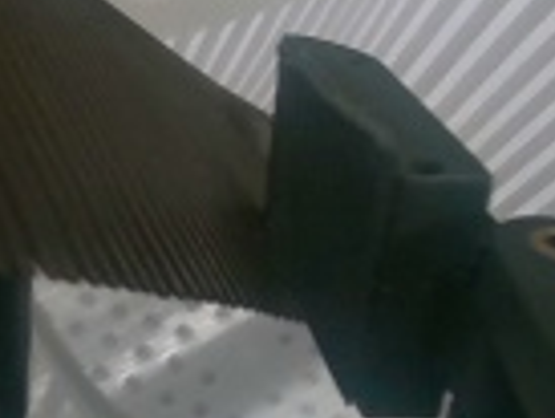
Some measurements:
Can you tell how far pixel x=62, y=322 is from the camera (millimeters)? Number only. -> 203
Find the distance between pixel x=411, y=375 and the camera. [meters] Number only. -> 0.10
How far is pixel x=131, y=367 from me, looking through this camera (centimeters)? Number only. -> 20
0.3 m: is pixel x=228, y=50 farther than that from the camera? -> no
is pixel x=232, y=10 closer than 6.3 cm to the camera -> no
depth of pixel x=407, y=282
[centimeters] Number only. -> 9
